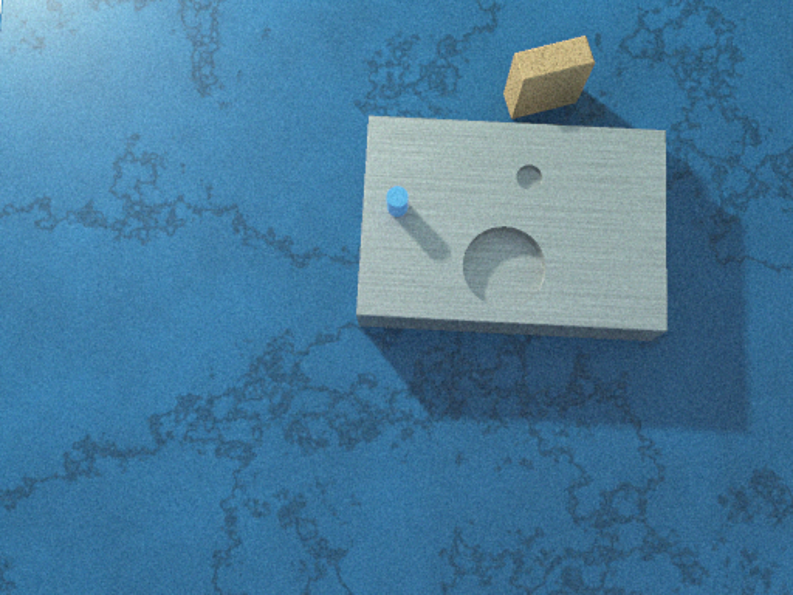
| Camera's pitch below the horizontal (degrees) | 79 |
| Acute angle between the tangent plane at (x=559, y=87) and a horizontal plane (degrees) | 90 |
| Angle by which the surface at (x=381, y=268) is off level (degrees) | 0 |
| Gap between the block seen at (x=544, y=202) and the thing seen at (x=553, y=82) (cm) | 1.7 |
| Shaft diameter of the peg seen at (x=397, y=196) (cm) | 1.2 |
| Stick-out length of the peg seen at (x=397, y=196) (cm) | 1.8 |
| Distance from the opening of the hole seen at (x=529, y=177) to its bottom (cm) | 0.6 |
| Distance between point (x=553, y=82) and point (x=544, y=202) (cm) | 6.9 |
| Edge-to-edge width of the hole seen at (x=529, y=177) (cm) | 1.5 |
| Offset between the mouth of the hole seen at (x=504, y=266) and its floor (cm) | 1.0 |
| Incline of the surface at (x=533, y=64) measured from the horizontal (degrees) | 0 |
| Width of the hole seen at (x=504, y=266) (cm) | 4.6 |
